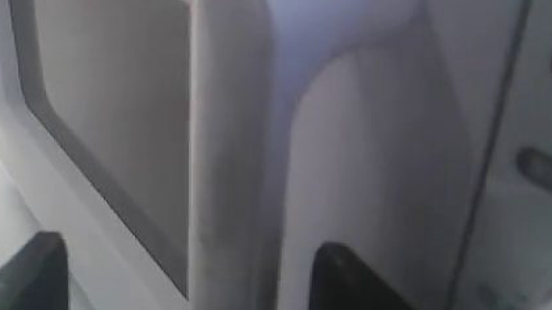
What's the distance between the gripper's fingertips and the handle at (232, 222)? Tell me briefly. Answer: The distance separating the handle at (232, 222) from the fingertips is 1.9 cm.
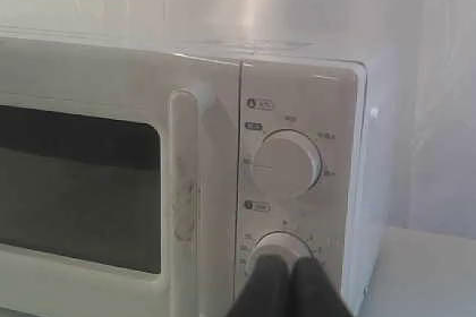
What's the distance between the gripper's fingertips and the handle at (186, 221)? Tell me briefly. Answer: The distance separating the handle at (186, 221) from the fingertips is 27.1 cm.
